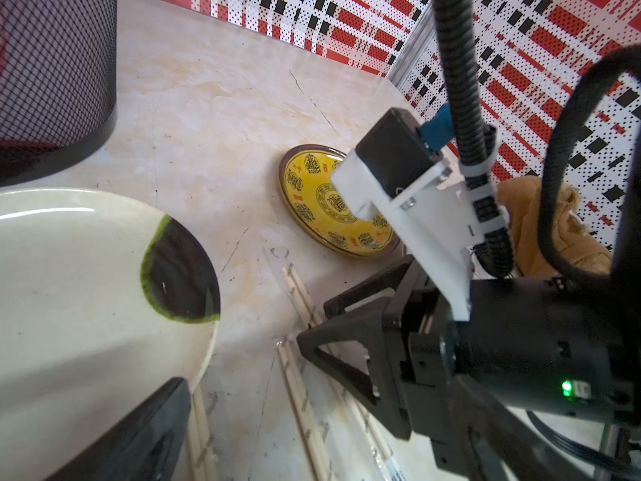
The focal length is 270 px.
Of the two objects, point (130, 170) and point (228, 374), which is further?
point (130, 170)

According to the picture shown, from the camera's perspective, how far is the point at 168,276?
172mm

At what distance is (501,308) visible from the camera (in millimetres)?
125

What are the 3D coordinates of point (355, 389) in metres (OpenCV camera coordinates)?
(0.020, 0.081, 0.159)

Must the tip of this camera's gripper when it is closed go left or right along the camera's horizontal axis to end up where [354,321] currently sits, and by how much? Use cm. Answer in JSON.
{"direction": "right", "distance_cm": 1.9}

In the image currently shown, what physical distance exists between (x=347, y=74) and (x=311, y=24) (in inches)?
4.78

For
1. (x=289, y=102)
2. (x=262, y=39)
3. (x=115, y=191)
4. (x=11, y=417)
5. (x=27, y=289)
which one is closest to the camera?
(x=11, y=417)

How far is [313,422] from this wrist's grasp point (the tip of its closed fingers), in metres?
0.089

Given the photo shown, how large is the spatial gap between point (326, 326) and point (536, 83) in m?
0.667

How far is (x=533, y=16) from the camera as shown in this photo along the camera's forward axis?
531 mm

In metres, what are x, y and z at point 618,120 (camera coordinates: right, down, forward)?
(0.511, -0.193, 0.467)

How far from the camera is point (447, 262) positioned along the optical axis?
12.3cm

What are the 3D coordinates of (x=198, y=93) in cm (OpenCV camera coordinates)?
(-13.8, -15.6, 30.5)

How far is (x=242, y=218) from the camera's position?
23.4 cm

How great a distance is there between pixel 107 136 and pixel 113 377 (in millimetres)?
176

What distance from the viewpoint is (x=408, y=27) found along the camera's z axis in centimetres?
66.2

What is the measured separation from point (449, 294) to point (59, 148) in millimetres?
250

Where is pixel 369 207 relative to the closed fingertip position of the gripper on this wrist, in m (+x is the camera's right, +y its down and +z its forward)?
(0.024, -0.064, 0.034)

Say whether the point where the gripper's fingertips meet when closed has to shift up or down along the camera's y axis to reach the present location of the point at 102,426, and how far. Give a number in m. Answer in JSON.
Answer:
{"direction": "down", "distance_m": 0.030}

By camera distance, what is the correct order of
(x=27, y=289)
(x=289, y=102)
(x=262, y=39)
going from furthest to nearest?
1. (x=262, y=39)
2. (x=289, y=102)
3. (x=27, y=289)

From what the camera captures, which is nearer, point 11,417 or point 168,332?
point 11,417

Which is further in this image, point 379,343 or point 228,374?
point 228,374

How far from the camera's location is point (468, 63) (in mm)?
82

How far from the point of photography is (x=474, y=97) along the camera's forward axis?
0.288 feet

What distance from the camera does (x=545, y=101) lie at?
21.10 inches

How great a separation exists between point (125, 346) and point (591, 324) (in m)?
0.215

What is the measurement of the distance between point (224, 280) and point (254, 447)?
97 millimetres
